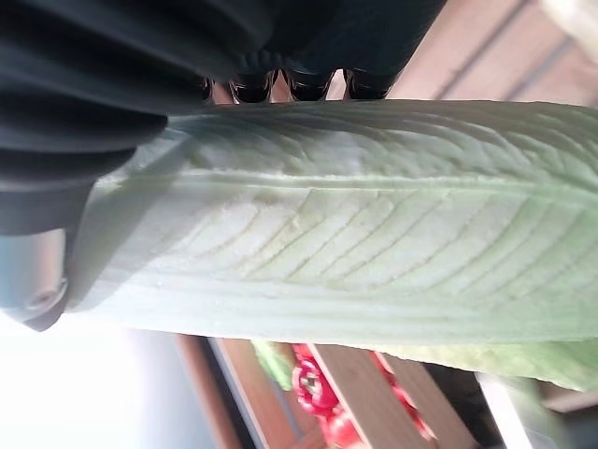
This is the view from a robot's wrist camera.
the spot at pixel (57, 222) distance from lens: 2.4 inches
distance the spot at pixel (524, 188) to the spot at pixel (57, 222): 4.1 inches
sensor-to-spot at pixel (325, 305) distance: 3.7 inches
